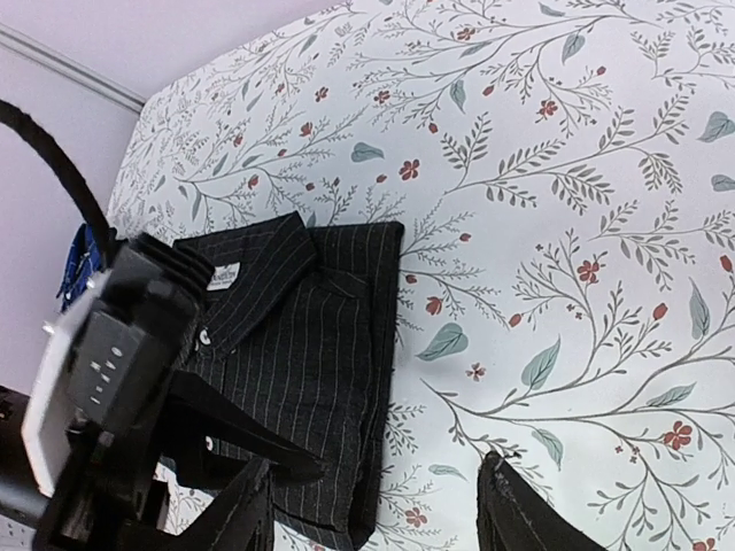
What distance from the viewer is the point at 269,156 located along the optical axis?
1.195 ft

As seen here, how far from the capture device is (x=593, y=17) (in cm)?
21.9

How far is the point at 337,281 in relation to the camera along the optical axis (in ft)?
0.872

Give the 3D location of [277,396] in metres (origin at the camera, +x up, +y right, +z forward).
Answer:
(-0.082, -0.061, 0.248)

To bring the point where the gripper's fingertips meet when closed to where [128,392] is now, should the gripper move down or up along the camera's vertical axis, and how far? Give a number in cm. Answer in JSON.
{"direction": "up", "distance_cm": 2.4}

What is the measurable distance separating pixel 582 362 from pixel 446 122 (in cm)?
18.7

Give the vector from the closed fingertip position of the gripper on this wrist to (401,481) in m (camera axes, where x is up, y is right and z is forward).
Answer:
(-0.080, 0.019, 0.131)

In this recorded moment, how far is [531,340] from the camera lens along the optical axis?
206mm

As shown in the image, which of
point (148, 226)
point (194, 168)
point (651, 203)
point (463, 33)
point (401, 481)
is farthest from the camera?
point (148, 226)

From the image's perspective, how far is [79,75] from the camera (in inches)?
21.29

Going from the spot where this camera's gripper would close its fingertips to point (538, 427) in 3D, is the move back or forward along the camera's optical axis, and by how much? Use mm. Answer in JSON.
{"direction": "forward", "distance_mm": 98}

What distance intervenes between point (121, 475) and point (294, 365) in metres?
0.158

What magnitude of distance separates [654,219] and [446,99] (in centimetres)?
17.1

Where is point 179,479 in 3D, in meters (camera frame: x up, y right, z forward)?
(-0.103, -0.095, 0.162)

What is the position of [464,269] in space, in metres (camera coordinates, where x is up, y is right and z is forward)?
(0.002, 0.059, 0.237)

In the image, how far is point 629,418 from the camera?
6.54 inches

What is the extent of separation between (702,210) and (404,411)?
218 mm

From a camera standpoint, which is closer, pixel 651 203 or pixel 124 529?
pixel 124 529

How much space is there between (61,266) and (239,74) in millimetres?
483

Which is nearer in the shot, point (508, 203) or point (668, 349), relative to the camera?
point (668, 349)

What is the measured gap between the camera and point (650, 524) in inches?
5.60

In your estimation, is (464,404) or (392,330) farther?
(392,330)

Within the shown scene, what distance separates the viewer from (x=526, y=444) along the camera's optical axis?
19.2 centimetres

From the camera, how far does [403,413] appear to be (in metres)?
0.235

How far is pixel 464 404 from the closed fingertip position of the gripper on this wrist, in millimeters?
138

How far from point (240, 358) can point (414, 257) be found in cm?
14.5

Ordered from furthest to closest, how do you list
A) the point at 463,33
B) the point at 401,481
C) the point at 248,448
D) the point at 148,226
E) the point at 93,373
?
the point at 148,226 > the point at 463,33 > the point at 401,481 > the point at 248,448 > the point at 93,373
